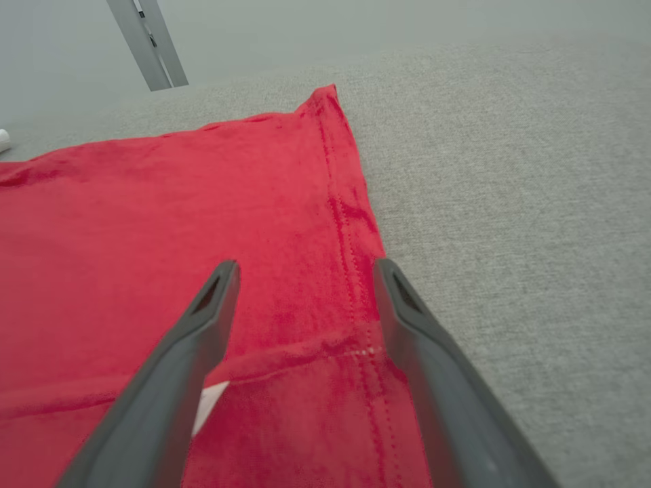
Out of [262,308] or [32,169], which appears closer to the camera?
[262,308]

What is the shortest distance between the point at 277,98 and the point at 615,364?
24.3 centimetres

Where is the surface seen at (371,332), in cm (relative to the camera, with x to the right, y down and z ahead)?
(1.6, 3.1, 11.8)

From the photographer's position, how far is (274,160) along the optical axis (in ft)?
0.626

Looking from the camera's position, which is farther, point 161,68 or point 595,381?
point 161,68

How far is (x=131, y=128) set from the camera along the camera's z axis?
24.7 cm

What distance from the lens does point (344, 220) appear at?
0.151 m

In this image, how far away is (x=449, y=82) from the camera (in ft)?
0.798

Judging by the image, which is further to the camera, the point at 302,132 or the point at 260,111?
the point at 260,111

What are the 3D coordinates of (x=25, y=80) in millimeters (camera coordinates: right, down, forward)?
(-562, -309, 559)

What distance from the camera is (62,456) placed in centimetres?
10.1

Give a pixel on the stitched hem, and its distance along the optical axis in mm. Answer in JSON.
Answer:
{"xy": [358, 284], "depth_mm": 131}

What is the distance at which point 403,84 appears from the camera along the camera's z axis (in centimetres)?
25.0

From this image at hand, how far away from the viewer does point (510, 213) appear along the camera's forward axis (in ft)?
0.510

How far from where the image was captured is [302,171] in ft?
0.599

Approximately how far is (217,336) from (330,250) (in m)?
0.071

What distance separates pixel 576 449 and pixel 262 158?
18.0 centimetres

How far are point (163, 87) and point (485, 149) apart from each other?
0.622m
